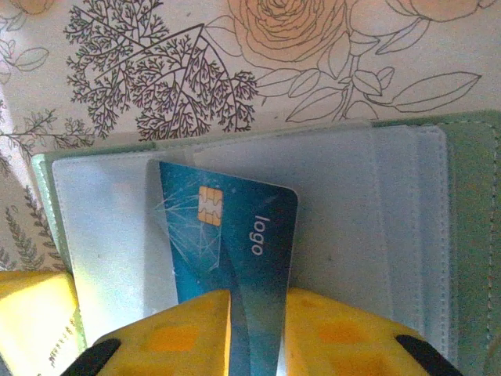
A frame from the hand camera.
Operator: In the wrist camera, up or down from the end effector centerline, how far is the blue credit card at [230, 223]? Give it in centimeters.
Robot: 2.3 up
Operator: How far do the fingertips need to slide left or right to match up with the blue credit card? Give it in centimeters.
Robot: 0.8 to the left
Operator: What's the approach-axis offset to the blue credit card from the fingertips? Give it in centimeters.
Robot: 0.9
